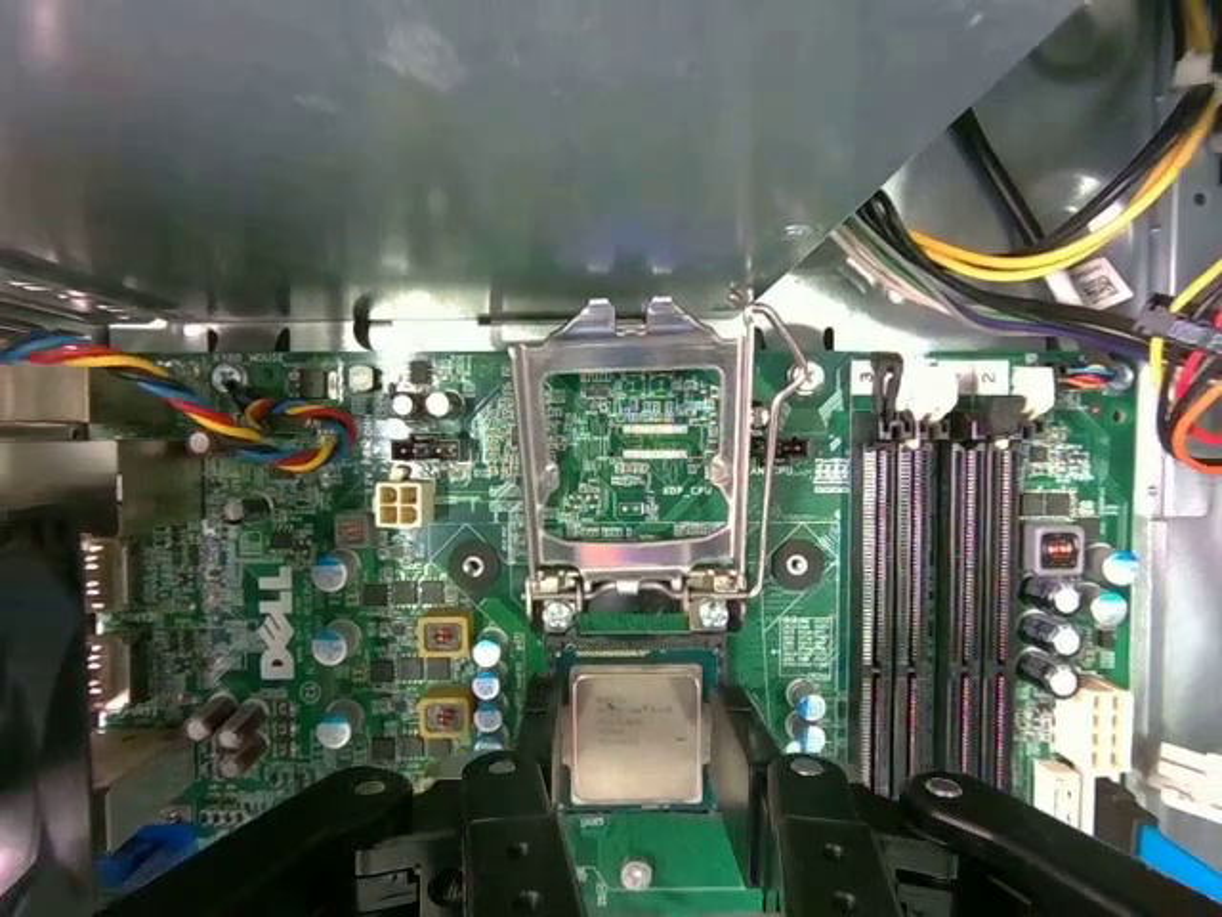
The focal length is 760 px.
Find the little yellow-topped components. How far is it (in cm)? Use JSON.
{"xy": [445, 637], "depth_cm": 17.2}
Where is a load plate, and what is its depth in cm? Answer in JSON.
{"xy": [529, 459], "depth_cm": 16.2}
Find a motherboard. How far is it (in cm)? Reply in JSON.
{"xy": [382, 629], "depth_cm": 17.8}
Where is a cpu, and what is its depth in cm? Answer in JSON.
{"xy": [634, 738], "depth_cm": 17.1}
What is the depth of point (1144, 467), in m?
0.178
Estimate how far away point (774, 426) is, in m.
0.161
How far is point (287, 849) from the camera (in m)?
0.088
